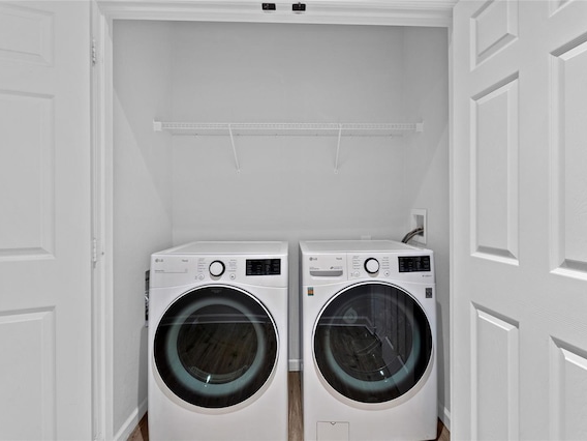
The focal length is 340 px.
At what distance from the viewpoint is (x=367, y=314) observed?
1.63m

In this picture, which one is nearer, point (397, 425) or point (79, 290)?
point (79, 290)

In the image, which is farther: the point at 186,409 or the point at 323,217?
the point at 323,217

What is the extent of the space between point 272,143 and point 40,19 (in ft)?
4.55

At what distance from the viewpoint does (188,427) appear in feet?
5.28

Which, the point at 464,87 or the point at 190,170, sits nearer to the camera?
the point at 464,87

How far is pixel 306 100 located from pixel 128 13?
123 centimetres

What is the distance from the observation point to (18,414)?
3.95 feet

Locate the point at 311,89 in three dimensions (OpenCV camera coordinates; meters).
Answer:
(0.13, -0.92, 2.36)

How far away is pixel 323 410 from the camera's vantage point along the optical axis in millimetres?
1626

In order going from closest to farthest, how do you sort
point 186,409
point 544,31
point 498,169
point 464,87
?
point 544,31, point 498,169, point 464,87, point 186,409

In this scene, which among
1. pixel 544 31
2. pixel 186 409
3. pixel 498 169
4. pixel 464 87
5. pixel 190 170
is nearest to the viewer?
pixel 544 31

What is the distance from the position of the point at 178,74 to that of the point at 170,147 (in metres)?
0.52

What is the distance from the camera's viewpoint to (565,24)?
2.65 feet

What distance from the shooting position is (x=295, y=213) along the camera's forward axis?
239cm

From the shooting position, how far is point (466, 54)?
122 centimetres

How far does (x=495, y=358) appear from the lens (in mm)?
1073

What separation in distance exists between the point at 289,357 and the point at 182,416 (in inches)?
35.9

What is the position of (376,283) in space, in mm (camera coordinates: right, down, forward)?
(408, 305, 1634)

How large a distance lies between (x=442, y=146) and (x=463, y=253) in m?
0.80

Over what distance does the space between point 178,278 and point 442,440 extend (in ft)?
5.09

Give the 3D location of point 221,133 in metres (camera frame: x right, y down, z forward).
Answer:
(-0.49, -0.60, 2.33)

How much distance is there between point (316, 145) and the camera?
237 cm
